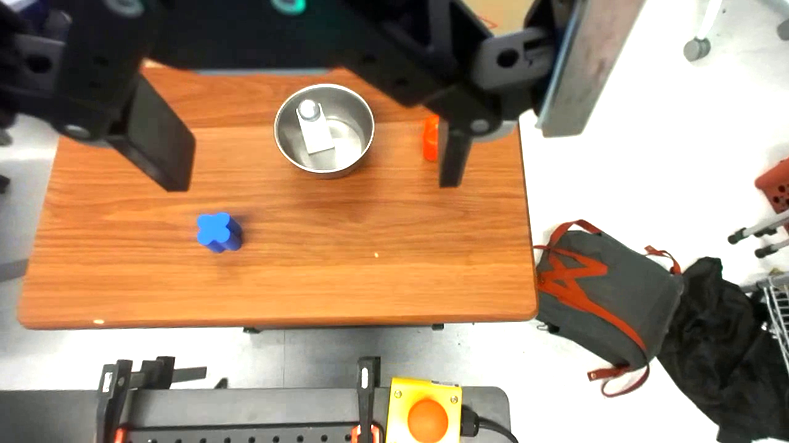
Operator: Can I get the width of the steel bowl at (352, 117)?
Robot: 4.8 inches.
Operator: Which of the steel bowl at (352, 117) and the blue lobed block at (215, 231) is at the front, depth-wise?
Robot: The blue lobed block.
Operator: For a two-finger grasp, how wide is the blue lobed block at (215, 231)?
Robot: 2.0 inches.
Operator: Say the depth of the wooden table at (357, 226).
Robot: 22.0 inches.
